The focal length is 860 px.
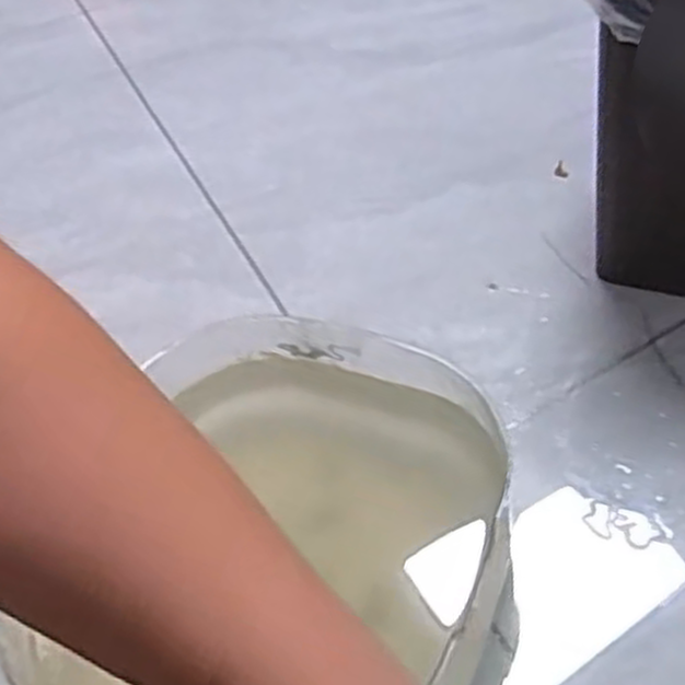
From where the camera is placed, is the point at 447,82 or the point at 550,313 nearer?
the point at 550,313

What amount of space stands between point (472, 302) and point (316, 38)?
0.437 metres

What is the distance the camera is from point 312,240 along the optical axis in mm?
771

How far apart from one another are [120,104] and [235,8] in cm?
21.2

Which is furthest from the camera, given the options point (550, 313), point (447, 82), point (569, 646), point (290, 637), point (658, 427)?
point (447, 82)

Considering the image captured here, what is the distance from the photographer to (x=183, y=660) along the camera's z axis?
276mm

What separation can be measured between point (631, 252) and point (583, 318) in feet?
0.229

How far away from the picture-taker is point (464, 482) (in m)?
0.558

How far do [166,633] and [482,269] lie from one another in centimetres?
49.1

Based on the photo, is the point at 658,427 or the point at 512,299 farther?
the point at 512,299

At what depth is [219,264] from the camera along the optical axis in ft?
2.519

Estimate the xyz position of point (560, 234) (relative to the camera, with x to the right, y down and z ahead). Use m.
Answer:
(0.189, -0.093, 0.722)

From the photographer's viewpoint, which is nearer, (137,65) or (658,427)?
(658,427)

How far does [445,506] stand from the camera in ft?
1.856

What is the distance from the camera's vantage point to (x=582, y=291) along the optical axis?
678 mm

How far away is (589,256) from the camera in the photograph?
0.693m

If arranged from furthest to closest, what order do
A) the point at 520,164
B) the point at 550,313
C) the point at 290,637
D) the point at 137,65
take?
the point at 137,65 > the point at 520,164 > the point at 550,313 > the point at 290,637

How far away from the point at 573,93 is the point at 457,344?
363 millimetres

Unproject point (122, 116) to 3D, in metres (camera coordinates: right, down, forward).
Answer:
(-0.231, -0.243, 0.942)

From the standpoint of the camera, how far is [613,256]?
67.4 centimetres

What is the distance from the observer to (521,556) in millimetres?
563

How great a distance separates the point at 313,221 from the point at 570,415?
30.6 centimetres

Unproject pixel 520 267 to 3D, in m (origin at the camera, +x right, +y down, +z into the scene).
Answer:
(0.149, -0.063, 0.704)
